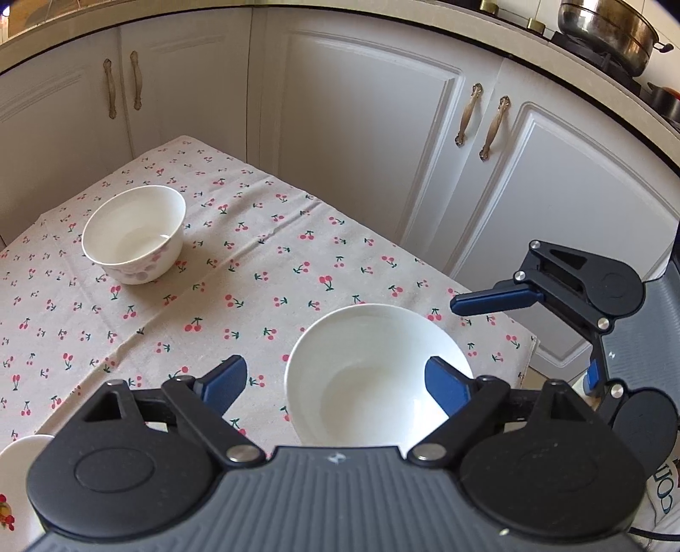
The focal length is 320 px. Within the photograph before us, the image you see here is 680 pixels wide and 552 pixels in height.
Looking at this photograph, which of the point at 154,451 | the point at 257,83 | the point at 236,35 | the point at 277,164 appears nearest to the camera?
the point at 154,451

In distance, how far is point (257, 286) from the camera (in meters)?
0.28

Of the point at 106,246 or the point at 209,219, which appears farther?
the point at 209,219

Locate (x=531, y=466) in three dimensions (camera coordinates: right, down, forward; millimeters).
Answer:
(40, 38, 49)

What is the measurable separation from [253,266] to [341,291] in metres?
0.09

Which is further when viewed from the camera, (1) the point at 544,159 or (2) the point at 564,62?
(1) the point at 544,159

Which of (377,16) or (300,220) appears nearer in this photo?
(300,220)

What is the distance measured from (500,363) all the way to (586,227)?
1.459ft

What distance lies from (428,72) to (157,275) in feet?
1.93

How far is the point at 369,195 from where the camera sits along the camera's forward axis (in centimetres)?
78.6

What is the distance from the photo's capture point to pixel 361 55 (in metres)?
0.55

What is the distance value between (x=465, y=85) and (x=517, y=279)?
507 mm

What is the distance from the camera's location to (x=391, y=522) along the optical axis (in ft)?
0.13

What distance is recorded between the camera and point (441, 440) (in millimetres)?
62

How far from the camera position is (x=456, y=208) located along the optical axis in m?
0.65

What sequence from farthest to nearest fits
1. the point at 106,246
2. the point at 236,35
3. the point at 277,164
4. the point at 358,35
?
1. the point at 277,164
2. the point at 236,35
3. the point at 358,35
4. the point at 106,246

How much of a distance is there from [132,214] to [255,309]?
172 mm

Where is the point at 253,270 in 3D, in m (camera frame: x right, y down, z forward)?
(-0.079, -0.015, 0.294)

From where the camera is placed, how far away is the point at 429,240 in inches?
29.48

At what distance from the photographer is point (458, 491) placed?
1.86 inches

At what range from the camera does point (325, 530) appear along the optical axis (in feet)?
0.12

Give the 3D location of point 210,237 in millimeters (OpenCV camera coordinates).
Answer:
(-132, -50, 309)

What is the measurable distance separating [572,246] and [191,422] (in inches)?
27.47
